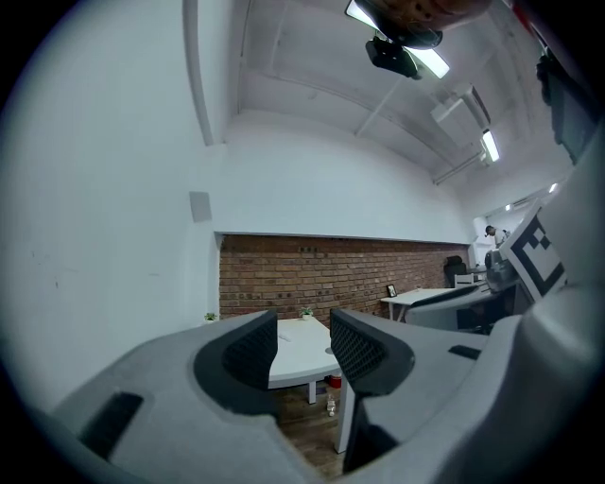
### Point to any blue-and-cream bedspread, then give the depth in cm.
I can't find the blue-and-cream bedspread in this picture.

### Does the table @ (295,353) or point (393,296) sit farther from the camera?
Point (393,296) sits farther back.

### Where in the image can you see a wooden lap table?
This image doesn't seem to have a wooden lap table in it.

